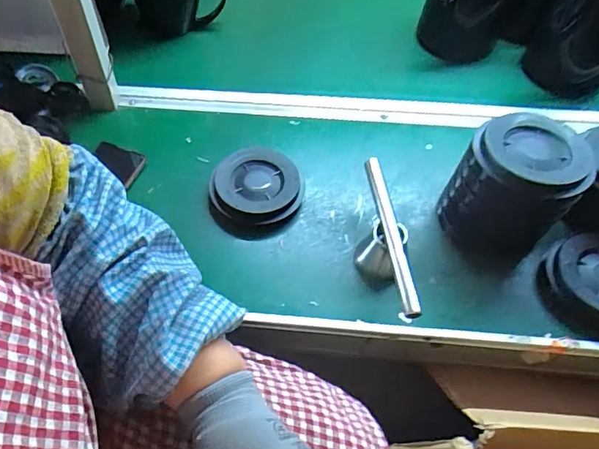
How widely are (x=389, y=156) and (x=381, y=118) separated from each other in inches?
2.79

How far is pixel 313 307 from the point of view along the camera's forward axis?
53.8cm

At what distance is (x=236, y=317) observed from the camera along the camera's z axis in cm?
33.5

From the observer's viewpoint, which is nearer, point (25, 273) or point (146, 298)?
point (25, 273)

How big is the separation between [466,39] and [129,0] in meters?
0.577

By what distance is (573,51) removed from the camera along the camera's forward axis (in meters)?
0.778

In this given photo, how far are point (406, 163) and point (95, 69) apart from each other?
0.451 meters

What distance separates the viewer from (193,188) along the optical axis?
2.011 feet

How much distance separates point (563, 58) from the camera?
0.790 metres

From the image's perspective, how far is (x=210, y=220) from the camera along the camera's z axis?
592mm

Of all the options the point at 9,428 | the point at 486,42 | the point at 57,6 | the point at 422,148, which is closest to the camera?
the point at 9,428

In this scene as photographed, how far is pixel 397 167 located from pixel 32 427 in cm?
56.7

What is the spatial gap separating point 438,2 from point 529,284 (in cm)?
48.1

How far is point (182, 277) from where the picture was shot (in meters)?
0.326

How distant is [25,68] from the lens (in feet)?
2.159

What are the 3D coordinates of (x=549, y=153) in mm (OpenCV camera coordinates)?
(264, -74, 542)

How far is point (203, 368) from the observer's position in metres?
0.310

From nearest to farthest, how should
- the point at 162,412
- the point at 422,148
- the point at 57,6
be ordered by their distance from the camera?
the point at 162,412 → the point at 57,6 → the point at 422,148

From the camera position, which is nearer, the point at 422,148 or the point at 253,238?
the point at 253,238

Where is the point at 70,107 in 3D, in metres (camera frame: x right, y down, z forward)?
(-0.348, -0.176, 0.684)

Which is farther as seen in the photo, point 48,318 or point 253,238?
point 253,238

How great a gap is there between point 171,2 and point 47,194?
0.575 metres

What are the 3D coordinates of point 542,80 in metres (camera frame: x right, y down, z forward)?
(0.385, -0.229, 0.820)
